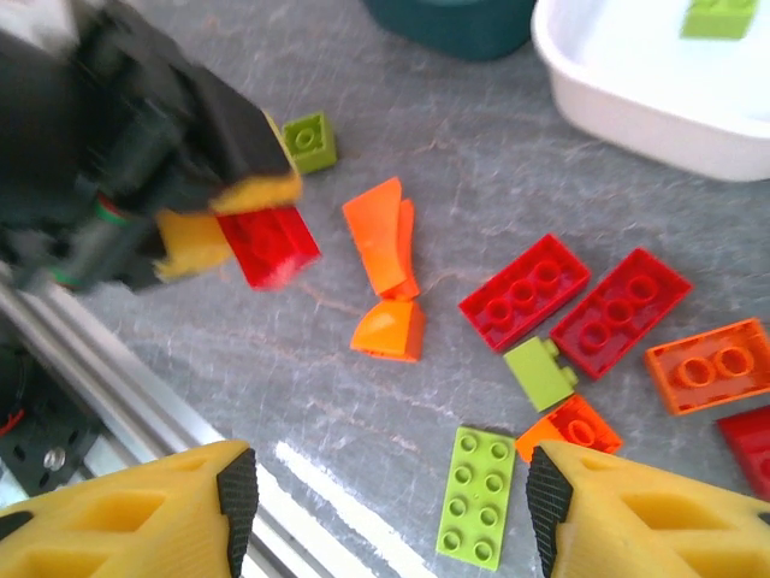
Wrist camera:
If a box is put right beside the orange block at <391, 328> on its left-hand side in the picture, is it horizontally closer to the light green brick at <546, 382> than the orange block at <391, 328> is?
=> no
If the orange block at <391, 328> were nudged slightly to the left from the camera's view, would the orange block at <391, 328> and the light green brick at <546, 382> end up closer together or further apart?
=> further apart
